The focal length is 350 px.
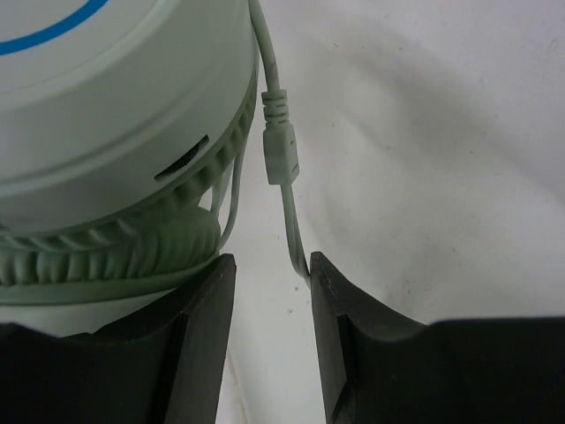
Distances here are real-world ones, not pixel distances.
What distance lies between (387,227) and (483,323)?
0.790ft

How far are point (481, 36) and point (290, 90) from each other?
0.24 m

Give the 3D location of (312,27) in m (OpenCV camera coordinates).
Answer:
(0.031, -0.209, 0.387)

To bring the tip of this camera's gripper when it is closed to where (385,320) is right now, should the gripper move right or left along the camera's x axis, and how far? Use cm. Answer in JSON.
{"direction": "right", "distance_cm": 2.7}

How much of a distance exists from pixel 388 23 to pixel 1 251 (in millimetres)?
301

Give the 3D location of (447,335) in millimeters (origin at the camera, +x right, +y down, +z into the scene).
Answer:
(15, 11, 32)

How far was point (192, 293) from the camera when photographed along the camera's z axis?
0.10 meters

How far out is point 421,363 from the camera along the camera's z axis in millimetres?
37

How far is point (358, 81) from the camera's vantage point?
31.1 cm

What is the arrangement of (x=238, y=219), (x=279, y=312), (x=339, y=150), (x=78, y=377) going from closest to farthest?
1. (x=78, y=377)
2. (x=339, y=150)
3. (x=279, y=312)
4. (x=238, y=219)

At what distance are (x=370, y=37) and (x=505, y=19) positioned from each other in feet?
0.40

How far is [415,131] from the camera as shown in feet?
0.83

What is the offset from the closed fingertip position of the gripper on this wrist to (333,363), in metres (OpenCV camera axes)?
(0.016, 0.015, -0.070)

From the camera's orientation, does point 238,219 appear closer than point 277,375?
No

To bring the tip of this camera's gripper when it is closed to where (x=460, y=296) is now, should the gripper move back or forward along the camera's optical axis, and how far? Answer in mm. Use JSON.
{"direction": "forward", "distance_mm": 62}

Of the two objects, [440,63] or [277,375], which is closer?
[440,63]

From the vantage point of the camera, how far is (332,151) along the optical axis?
1.106 feet

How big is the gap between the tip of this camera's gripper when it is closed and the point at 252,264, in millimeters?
323

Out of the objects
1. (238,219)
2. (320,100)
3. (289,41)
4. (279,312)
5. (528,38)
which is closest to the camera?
(528,38)

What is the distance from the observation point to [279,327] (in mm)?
393

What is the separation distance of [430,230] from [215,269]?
167 millimetres

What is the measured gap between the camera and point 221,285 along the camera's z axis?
115mm

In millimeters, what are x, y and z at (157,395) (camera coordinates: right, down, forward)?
(-23, 32, 62)

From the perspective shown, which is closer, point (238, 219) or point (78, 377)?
point (78, 377)

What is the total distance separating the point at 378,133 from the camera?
0.28m

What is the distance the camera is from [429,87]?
24.5 cm

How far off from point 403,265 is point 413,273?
0.01 meters
